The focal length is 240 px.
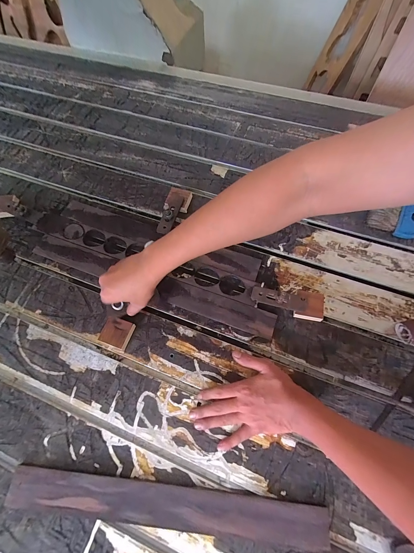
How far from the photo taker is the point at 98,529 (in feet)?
1.128

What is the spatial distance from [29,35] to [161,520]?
218.2 cm

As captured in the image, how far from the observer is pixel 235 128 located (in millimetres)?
645

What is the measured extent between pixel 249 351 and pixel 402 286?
32.7 centimetres

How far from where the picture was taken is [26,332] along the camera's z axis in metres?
0.457

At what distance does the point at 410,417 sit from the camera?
1.241ft

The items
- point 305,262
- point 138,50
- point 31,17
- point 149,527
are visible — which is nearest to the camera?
point 149,527

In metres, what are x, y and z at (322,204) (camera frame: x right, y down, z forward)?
(0.128, -0.080, 0.265)

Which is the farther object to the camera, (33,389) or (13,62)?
(13,62)

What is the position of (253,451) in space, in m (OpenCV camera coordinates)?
(0.072, 0.271, 0.372)

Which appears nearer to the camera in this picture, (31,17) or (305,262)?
(305,262)

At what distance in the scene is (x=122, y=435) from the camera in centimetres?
38.8

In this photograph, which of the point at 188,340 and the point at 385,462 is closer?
the point at 385,462

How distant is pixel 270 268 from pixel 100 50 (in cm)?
96.9

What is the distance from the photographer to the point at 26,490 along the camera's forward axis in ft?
1.167

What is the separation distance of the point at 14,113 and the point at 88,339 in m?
0.733

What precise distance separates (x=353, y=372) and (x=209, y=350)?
0.816 feet

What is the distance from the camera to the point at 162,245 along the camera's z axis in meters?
0.333

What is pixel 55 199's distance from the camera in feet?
1.887

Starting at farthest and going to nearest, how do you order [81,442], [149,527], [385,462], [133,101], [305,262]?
[133,101] → [305,262] → [81,442] → [149,527] → [385,462]

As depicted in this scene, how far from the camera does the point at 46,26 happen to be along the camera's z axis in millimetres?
1280

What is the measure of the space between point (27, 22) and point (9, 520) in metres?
2.098

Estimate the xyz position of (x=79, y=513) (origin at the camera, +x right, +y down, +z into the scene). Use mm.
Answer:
(-182, 338, 343)
